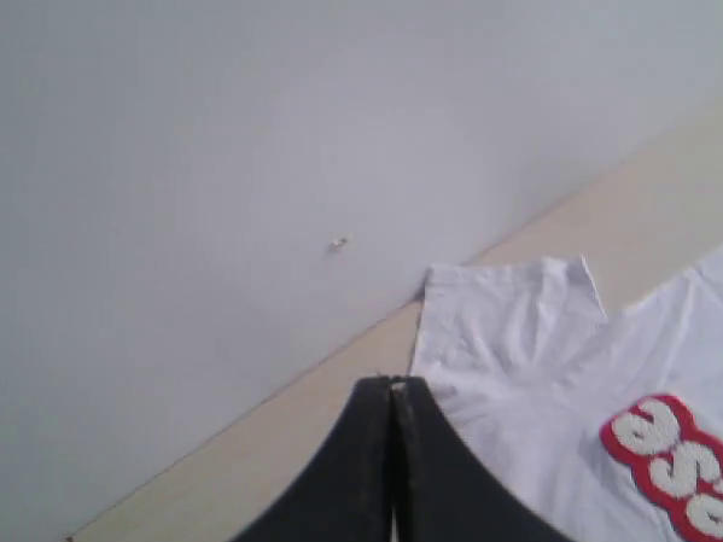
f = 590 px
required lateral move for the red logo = right
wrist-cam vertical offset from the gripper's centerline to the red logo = down: 21.9 centimetres
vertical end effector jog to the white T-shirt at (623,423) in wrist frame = down: 20.3 centimetres
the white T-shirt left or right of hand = right
